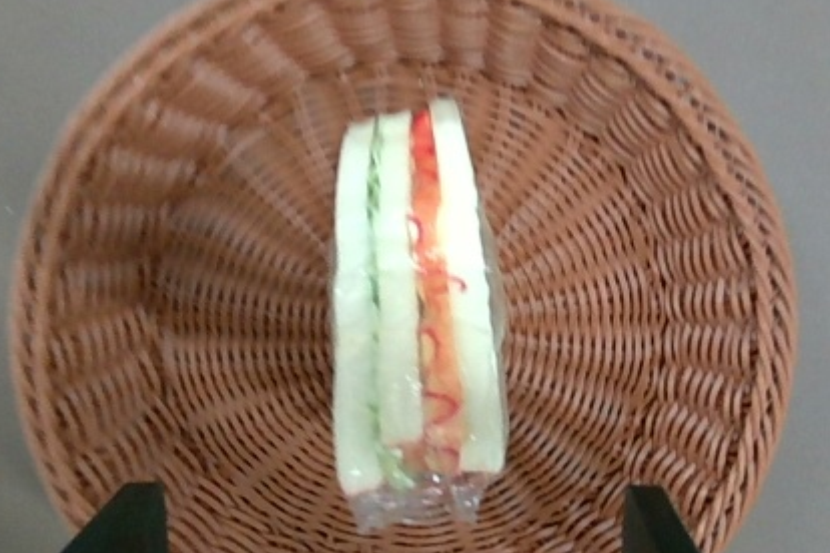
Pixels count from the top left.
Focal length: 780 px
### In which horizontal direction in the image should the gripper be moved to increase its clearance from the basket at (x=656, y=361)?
left

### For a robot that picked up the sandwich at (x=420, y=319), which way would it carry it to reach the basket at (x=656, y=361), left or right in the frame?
right

